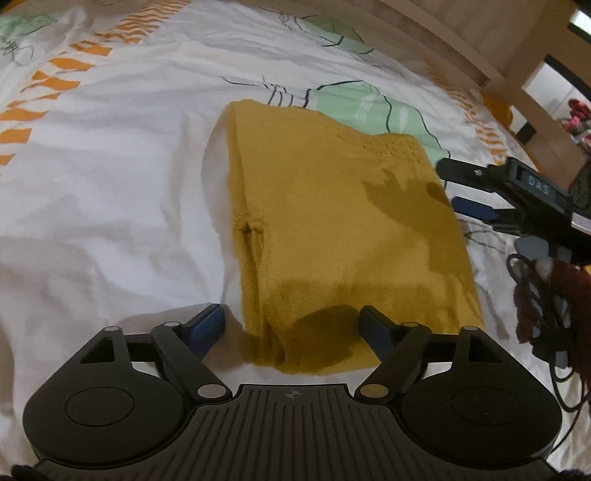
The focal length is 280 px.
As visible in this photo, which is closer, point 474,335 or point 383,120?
point 474,335

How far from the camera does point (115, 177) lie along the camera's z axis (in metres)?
0.144

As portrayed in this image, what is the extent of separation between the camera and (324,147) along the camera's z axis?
208 millimetres

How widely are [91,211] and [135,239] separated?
0.037 metres

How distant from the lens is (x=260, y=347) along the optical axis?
0.126m

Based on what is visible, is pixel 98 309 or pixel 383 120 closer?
pixel 98 309

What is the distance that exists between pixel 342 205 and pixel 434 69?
924 millimetres

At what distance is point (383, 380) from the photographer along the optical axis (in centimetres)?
6.4

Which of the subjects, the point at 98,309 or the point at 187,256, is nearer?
the point at 98,309

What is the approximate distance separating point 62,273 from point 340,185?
0.184 m

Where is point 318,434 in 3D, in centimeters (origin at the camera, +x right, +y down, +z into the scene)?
(0.6, 3.9, 4.7)

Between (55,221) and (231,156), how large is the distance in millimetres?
127

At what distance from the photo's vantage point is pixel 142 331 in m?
0.110

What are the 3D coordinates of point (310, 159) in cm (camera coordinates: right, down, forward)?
(1.3, -6.4, 19.6)

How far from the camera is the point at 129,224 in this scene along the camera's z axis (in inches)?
5.25

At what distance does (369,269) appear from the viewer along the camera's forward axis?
159 millimetres

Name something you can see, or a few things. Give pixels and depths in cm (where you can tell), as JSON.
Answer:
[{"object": "dark red sleeve", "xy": [569, 292]}, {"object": "mustard-yellow knitted garment", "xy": [332, 229], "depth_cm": 16.7}, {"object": "white bedsheet", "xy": [111, 185], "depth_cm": 14.0}]

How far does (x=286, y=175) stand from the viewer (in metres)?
0.180
